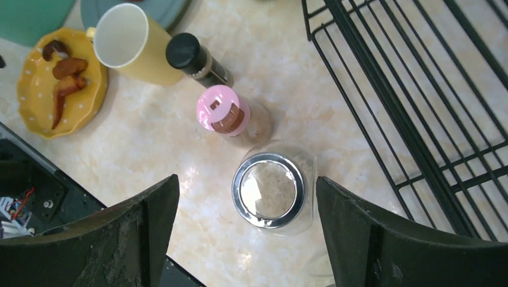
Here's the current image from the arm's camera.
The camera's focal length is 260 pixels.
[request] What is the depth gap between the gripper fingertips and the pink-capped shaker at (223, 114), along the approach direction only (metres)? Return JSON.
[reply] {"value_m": 0.103}
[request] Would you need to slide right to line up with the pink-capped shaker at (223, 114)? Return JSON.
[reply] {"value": false}
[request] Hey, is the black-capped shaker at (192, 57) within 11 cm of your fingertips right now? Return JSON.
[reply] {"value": false}
